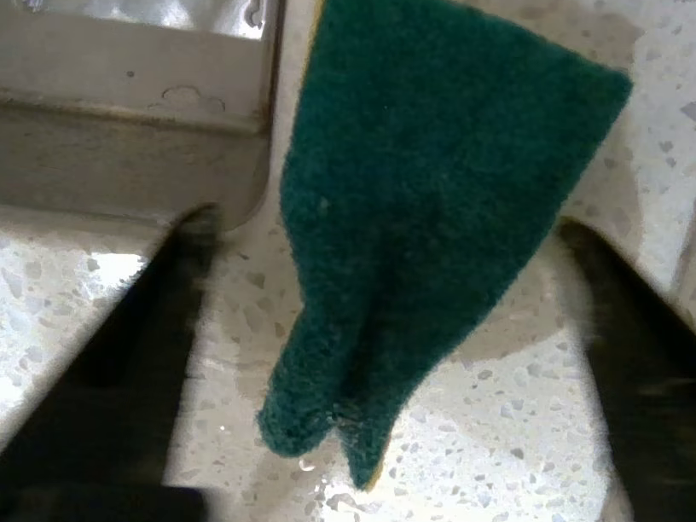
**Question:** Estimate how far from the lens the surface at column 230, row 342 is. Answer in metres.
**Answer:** 0.136 m

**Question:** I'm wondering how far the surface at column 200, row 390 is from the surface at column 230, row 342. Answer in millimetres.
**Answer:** 15 mm

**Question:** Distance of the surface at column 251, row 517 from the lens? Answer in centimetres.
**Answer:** 15.0 cm

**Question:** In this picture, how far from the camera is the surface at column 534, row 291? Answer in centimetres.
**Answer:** 13.6 cm

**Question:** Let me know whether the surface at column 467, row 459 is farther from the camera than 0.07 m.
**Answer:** yes

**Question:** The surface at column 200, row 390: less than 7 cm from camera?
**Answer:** no

